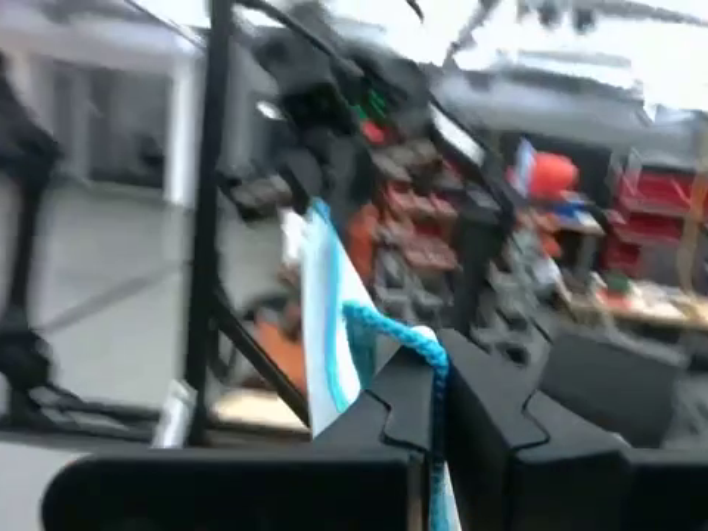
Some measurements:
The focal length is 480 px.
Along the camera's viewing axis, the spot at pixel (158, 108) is 4.6m out.
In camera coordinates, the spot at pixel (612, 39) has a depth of 3.4m.
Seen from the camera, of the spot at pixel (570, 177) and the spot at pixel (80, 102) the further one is the spot at pixel (80, 102).
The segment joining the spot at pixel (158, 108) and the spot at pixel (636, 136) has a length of 4.3m.
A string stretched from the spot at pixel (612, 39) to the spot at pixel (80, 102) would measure 4.6m.
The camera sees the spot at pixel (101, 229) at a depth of 4.8m.
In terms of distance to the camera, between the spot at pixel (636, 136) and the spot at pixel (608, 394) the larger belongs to the spot at pixel (636, 136).
